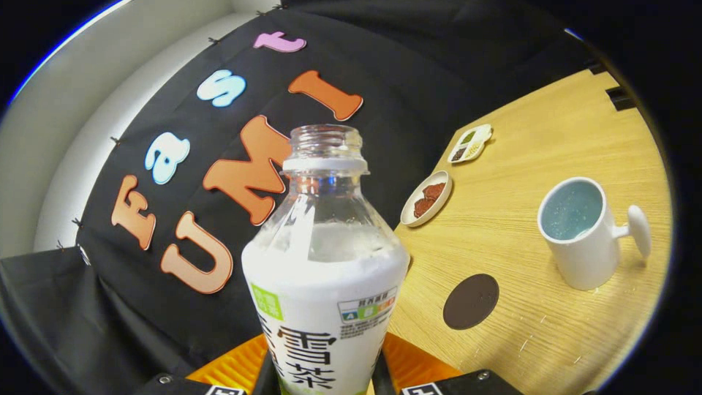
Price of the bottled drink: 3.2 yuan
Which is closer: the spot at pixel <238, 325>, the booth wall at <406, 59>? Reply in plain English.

The spot at pixel <238, 325>, I think.

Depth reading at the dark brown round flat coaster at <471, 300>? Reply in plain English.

It's roughly 11.5 inches from the lens.

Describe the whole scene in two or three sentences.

A gripper with orange fingers holds an open plastic bottle with a white label in front of a light wooden table. On the table are a white mug, a dark round coaster, a bowl of reddish-brown food and a small white divided dish. Behind it, a black cloth carries colourful letters reading "Fast UMI".

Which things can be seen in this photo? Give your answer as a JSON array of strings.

["plastic bottle", "white mug", "dark round coaster", "bowl of reddish-brown food", "white divided dish", "wooden table", "black cloth", "colourful letters", "orange gripper fingers"]

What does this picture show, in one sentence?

It shows a gripper holding an open bottle near a wooden table with a mug and dishes on it, against a black cloth decorated with letters.

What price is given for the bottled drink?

The bottled drink is priced at 3.2 yuan.

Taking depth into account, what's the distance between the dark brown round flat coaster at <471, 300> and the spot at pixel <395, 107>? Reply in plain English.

It comes to 35.1 inches.

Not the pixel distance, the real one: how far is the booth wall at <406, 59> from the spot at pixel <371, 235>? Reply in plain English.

My estimate is 50.2 inches.

